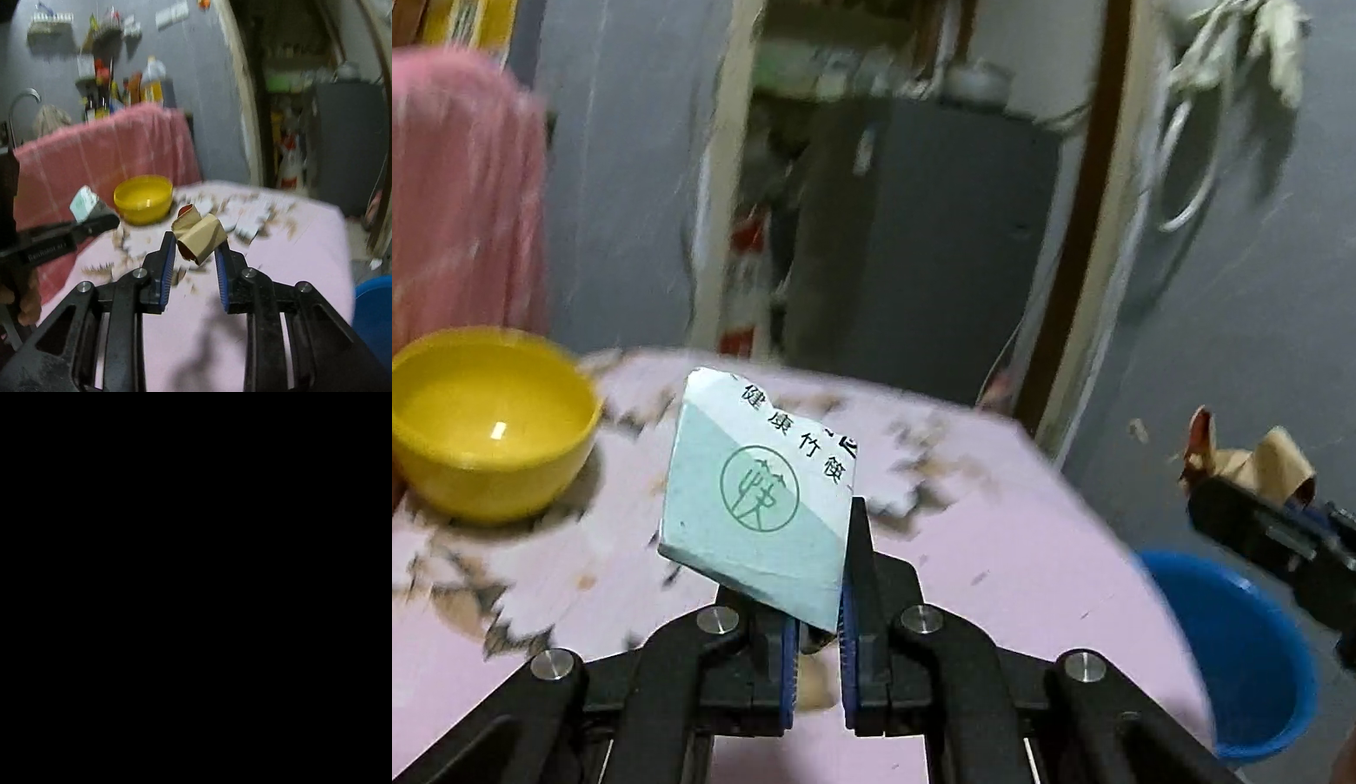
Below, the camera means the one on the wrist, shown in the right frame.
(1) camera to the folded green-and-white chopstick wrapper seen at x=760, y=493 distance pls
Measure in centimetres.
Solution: About 8.6 centimetres.
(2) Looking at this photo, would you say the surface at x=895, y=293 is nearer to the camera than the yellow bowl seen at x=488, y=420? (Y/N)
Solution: N.
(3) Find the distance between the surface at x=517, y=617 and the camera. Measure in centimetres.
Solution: About 19.0 centimetres.
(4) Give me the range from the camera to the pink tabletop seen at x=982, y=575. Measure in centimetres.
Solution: About 29.1 centimetres.
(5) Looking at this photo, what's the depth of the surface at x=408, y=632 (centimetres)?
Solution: About 15.2 centimetres.
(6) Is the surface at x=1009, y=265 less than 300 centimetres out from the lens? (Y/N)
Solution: Y.
